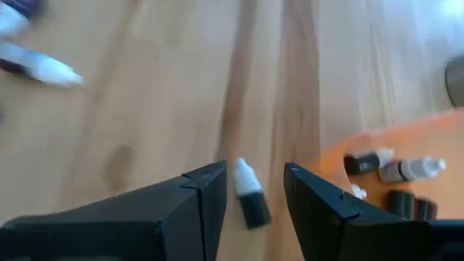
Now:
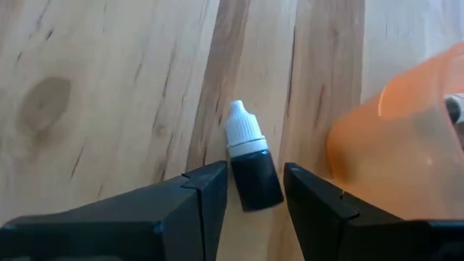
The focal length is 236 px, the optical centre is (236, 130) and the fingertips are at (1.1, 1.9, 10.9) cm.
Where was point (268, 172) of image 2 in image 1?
[262, 206]
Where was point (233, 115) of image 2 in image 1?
[238, 167]
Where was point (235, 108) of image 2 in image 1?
[239, 162]
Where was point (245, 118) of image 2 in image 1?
[246, 169]
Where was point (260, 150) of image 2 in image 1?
[256, 190]
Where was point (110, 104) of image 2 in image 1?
[158, 165]
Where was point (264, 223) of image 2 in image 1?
[259, 238]
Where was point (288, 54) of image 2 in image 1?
[271, 123]
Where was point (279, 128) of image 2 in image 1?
[266, 178]
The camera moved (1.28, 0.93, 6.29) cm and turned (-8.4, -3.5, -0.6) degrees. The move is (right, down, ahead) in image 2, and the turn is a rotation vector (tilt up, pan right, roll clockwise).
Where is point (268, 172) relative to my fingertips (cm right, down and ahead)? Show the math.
In image 1: (262, 206)
Lens distortion: small
With the camera's turn undone = (262, 206) rotated by (8.4, 3.5, 0.6) degrees = (275, 170)
Parallax in x = 275 - 268 = 7 px, too small to triangulate
Estimated depth ≈ 9.9 cm
Right of the camera = (x - centre x) × depth / focal length = (268 - 236) × 9.9 / 236 = 1.3 cm
Down from the camera = (y - centre y) × depth / focal length = (172 - 130) × 9.9 / 236 = 1.8 cm
Offset = (right, down, depth) - fingertips = (1.3, 1.8, 9.9) - (1.1, 1.9, 10.9) = (0.2, -0.1, -1.0) cm
If I closed now, would that point be between the fingertips? yes
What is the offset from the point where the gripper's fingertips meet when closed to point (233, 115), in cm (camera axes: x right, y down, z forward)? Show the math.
In image 1: (238, 167)
Lens distortion: small
With the camera's turn undone = (238, 167) rotated by (8.4, 3.5, 0.6) degrees = (252, 132)
Parallax in x = 252 - 233 = 19 px
Pixels from centre = 252 - 236 = 16 px
Depth = (focal length × move right - pixels from centre × move ahead) / parallax = (236 × 1.28 - 16 × 6.29) / 19 = (302.08 - 100.64) / 19 = 201.44 / 19 = 10.6 cm
Right of the camera = (x - centre x) × depth / focal length = (233 - 236) × 10.6 / 236 = -0.1 cm
Down from the camera = (y - centre y) × depth / focal length = (115 - 130) × 10.6 / 236 = -0.7 cm
Offset = (right, down, depth) - fingertips = (-0.1, -0.7, 10.6) - (1.1, 1.9, 10.9) = (-1.2, -2.6, -0.3) cm
If I closed now, would that point be between the fingertips? no
